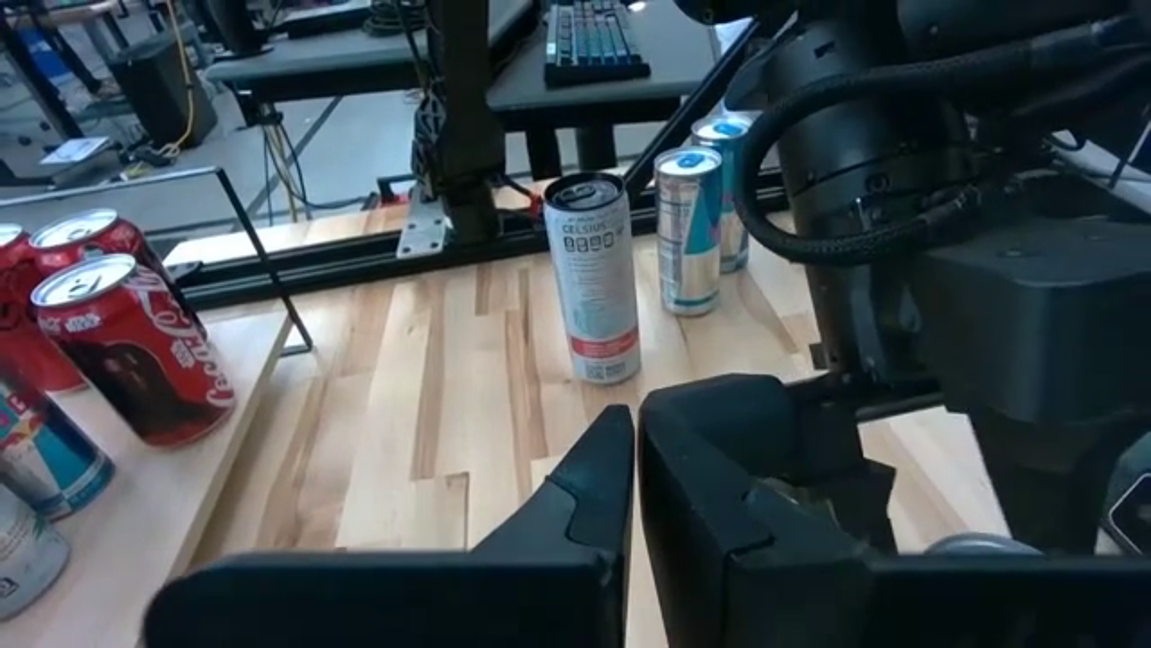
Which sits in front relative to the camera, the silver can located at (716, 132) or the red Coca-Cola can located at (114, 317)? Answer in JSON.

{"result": "red Coca-Cola can"}

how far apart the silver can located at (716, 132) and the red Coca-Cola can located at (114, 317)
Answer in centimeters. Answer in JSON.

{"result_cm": 45.3}

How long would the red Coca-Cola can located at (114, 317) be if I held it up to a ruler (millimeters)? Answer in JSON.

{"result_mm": 128}

